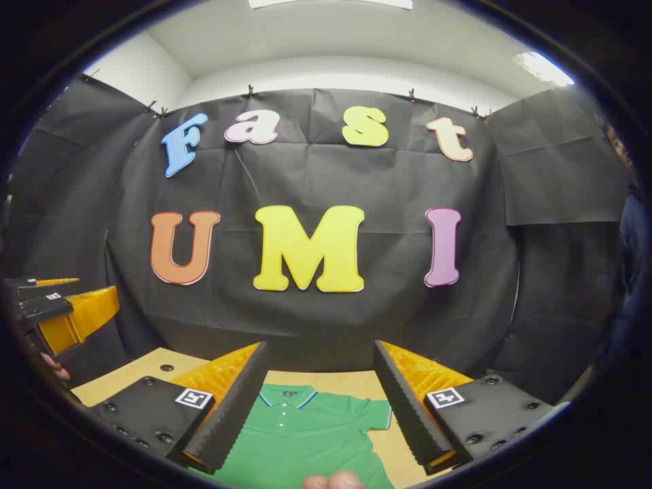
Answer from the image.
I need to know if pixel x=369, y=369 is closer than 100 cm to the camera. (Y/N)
Y.

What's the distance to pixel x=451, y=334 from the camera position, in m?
Estimated at 0.665 m.

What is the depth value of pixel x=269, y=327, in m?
Roughly 0.637 m.

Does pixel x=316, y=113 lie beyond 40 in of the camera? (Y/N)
N.

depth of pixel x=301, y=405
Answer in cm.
Estimated at 42.9 cm.

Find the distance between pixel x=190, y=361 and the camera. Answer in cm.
56.7 cm, roughly.

